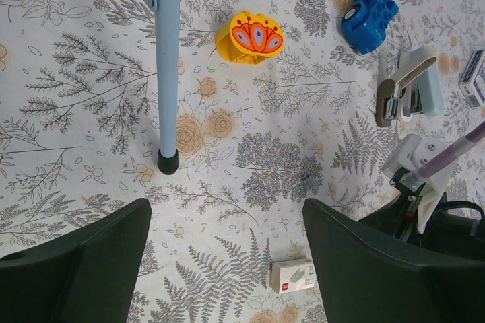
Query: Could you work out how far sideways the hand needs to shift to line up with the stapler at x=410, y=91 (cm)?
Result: 26.2 to the right
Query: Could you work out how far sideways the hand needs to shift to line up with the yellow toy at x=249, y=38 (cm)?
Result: 1.8 to the right
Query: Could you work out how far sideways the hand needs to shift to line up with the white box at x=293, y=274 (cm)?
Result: 7.3 to the right
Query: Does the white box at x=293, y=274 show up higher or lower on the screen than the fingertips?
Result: lower
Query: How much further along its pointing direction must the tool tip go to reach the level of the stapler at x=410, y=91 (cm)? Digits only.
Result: 27.0
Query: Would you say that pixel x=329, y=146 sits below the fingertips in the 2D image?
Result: no
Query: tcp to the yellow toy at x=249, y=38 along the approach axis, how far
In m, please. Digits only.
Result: 0.191
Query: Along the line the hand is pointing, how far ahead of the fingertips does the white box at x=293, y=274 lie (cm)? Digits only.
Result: 3.6
